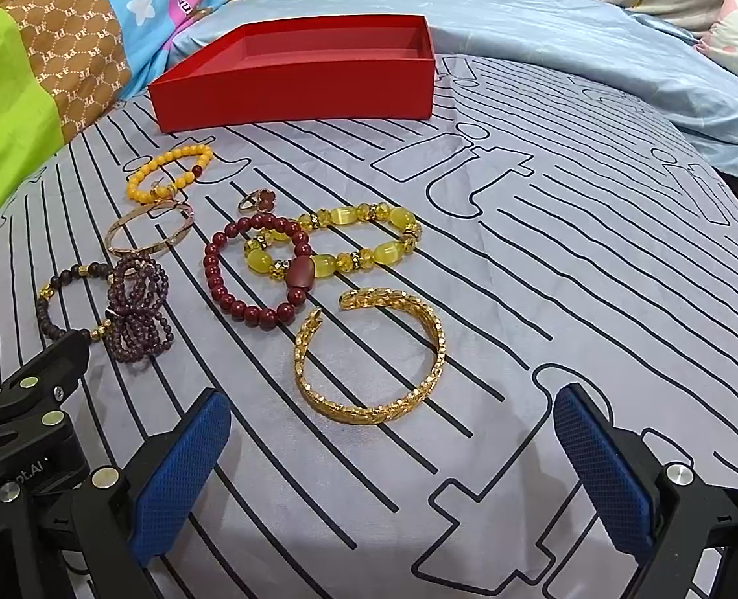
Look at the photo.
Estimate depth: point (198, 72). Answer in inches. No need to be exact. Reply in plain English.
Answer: The camera sees point (198, 72) at a depth of 14 inches.
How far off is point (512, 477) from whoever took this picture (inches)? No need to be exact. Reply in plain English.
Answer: Looking through the camera, point (512, 477) is about 5 inches away.
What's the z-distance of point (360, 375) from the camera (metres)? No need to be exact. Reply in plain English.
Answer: The camera sees point (360, 375) at a depth of 0.15 metres.
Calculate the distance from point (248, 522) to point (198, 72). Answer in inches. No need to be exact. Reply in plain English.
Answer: The distance separating point (248, 522) and point (198, 72) is roughly 16 inches.
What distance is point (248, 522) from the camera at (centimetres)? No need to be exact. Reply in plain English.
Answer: Point (248, 522) sits 11 centimetres from the camera.
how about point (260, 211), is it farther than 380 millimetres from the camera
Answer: No.
